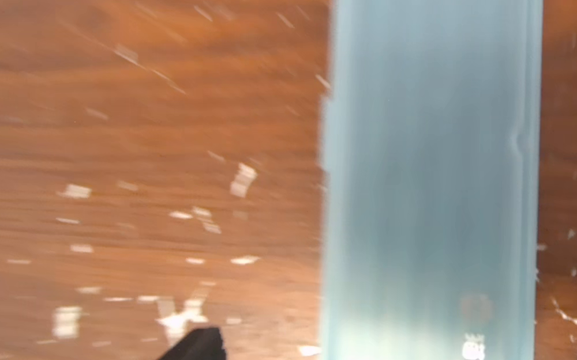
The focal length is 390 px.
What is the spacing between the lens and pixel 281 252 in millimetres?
178

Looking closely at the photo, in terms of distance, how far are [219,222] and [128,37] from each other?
0.099 metres

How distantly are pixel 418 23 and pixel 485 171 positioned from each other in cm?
5.8

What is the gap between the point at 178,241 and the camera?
199 mm

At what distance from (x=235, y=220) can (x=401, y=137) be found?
3.34 inches

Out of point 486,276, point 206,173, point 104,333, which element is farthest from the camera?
point 104,333

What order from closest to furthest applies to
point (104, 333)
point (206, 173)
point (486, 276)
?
point (486, 276), point (206, 173), point (104, 333)

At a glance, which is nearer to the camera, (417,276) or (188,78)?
(417,276)

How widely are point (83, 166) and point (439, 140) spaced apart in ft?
0.573

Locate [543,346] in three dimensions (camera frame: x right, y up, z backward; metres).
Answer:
(0.096, -0.059, -0.135)

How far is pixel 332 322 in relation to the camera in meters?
0.154

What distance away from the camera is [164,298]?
20.2 centimetres

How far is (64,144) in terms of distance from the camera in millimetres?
226

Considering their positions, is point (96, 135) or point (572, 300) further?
point (96, 135)

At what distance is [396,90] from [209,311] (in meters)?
0.123

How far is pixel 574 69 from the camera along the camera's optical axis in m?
0.126

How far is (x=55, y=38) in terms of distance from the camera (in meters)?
0.229

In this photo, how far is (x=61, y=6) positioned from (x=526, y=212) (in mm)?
243

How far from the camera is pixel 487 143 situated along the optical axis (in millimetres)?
129

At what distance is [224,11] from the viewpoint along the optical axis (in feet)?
0.618

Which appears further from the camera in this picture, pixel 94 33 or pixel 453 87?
pixel 94 33

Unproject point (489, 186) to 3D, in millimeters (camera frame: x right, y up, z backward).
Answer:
(72, -3, -129)

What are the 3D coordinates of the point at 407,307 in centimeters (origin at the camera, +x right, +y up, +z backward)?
(4.4, -4.3, -14.1)
